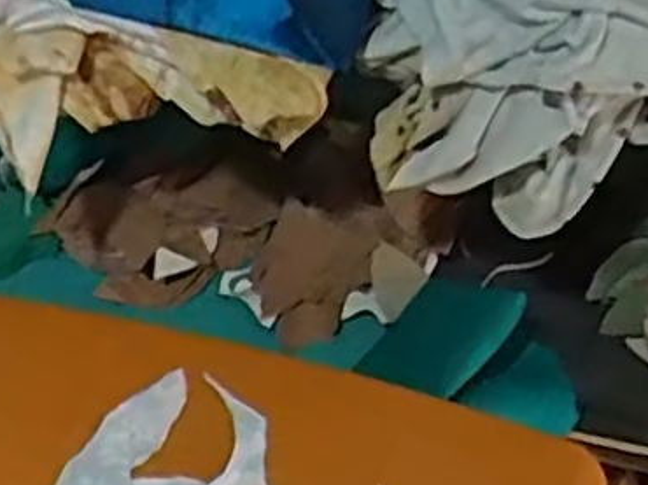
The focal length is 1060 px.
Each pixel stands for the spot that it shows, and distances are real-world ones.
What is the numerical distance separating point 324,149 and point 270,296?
13.0 centimetres

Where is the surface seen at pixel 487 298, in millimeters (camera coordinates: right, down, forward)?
(119, 41, 773)

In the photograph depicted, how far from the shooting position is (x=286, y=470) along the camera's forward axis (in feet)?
2.093

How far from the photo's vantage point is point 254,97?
0.637m

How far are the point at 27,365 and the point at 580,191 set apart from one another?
1.271ft

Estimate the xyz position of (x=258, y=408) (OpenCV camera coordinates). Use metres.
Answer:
(-0.042, 0.106, 0.668)

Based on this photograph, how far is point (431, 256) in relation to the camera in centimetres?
84.0

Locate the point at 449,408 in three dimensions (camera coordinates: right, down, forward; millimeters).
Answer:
(78, 104, 658)

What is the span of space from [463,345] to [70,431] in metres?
0.284

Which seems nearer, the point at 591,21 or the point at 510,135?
the point at 591,21

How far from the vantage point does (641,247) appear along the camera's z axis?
802mm

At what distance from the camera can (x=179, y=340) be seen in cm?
71.1

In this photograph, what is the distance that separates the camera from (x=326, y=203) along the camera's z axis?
902 millimetres

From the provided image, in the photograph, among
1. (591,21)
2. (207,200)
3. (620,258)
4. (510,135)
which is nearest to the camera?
(591,21)

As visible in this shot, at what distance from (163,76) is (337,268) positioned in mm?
258

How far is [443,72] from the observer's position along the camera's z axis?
0.604m

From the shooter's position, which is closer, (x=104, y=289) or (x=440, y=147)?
(x=440, y=147)

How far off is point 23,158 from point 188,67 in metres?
0.131

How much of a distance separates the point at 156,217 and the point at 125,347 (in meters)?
0.176

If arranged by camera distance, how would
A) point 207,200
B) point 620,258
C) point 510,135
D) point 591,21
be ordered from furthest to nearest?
point 207,200
point 620,258
point 510,135
point 591,21

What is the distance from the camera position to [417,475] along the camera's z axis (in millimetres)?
632

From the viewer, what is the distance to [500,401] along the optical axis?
0.757 metres
